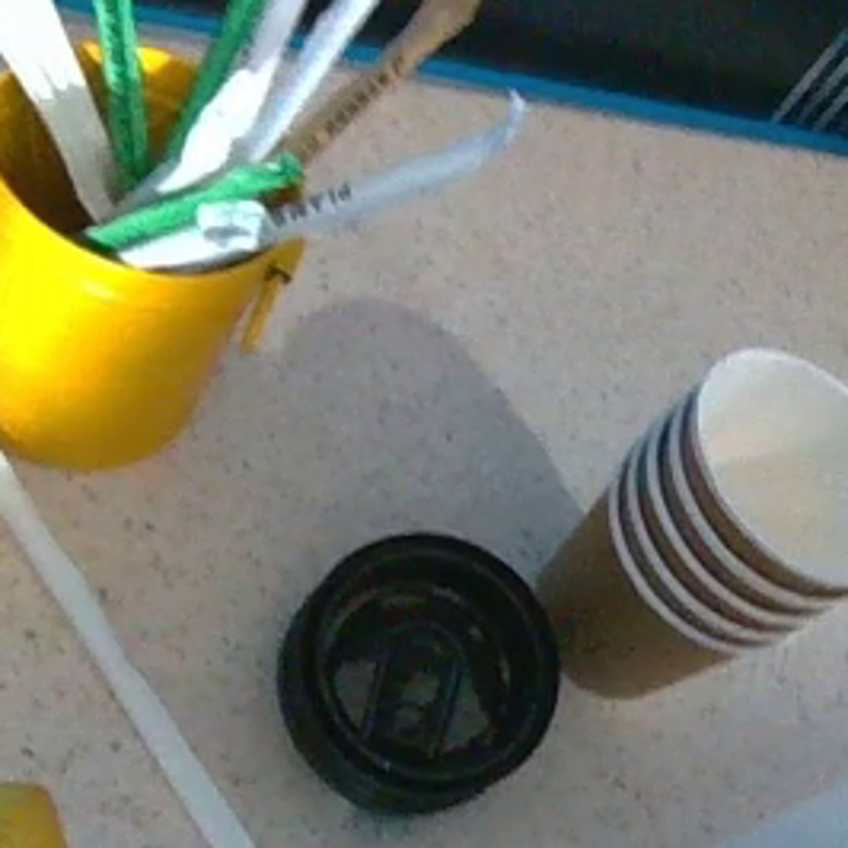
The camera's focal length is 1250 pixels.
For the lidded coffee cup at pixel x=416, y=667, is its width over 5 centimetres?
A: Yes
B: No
A
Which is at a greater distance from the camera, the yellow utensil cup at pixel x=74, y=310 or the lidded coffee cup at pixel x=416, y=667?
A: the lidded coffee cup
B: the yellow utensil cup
A
